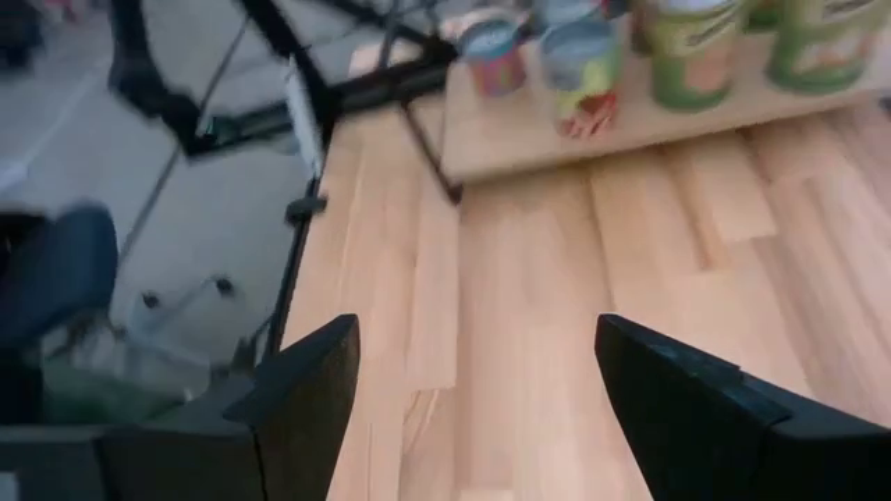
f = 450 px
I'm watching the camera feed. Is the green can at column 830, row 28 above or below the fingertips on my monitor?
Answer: above
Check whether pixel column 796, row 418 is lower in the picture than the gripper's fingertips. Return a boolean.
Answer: true
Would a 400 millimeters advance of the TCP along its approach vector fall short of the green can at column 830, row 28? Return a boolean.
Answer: false
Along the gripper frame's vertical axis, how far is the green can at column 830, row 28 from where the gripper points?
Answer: 95 millimeters up
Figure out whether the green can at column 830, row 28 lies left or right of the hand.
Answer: right
